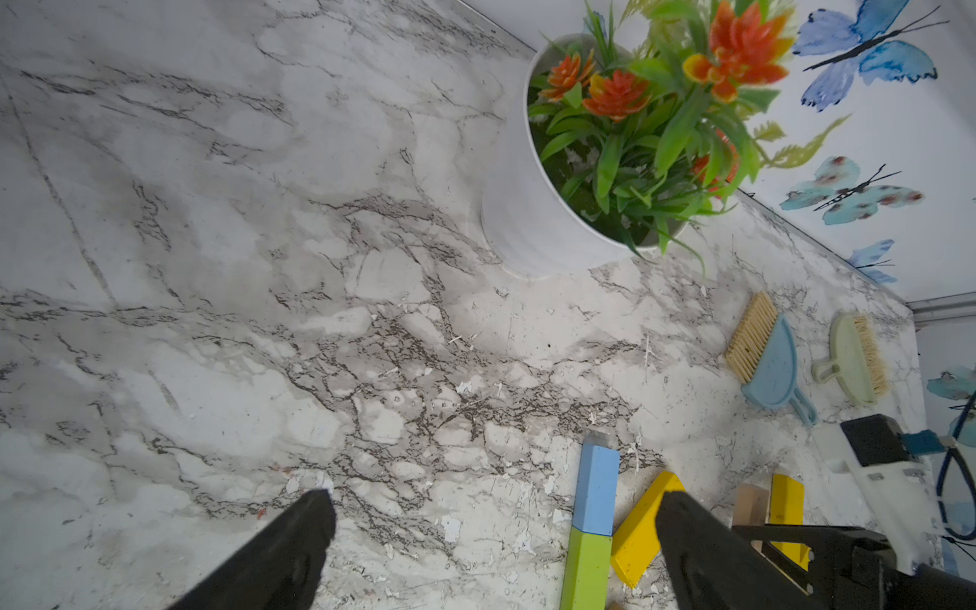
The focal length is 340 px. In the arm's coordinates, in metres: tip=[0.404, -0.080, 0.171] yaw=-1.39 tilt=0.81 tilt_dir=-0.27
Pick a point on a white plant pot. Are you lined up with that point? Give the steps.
White plant pot: at (544, 242)
Where the gripper would land, going straight down: (397, 442)
Error right in the picture ~ 0.069 m
Error up in the picture ~ 0.116 m
Picture right, in the arm's axes = (cos(yaw), sin(yaw)) = (cos(-1.39), sin(-1.39)) = (0.180, -0.984)
Picture up, in the arm's axes = (-sin(yaw), cos(yaw)) = (0.984, 0.180)
Move = error right * picture right + error up * picture up = 0.069 * (0.180, -0.984) + 0.116 * (0.984, 0.180) = (0.127, -0.047) m
Goal = tip + move = (0.404, -0.080) + (0.127, -0.047) = (0.531, -0.127) m
Length of the move = sqrt(0.127**2 + (-0.047)**2) = 0.135 m
Lined up (within 0.02 m)? 0.135 >= 0.02, so no
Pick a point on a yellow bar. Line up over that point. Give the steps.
Yellow bar: at (635, 549)
Where the gripper would land, going straight down: (397, 442)
Error right in the picture ~ 0.192 m
Error up in the picture ~ -0.085 m
Picture right, in the arm's axes = (cos(yaw), sin(yaw)) = (cos(-1.39), sin(-1.39)) = (0.180, -0.984)
Picture up, in the arm's axes = (-sin(yaw), cos(yaw)) = (0.984, 0.180)
Move = error right * picture right + error up * picture up = 0.192 * (0.180, -0.984) + (-0.085) * (0.984, 0.180) = (-0.049, -0.204) m
Goal = tip + move = (0.404, -0.080) + (-0.049, -0.204) = (0.355, -0.284) m
Length of the move = sqrt((-0.049)**2 + (-0.204)**2) = 0.210 m
Lined up before moving (within 0.02 m)? 0.210 >= 0.02, so no
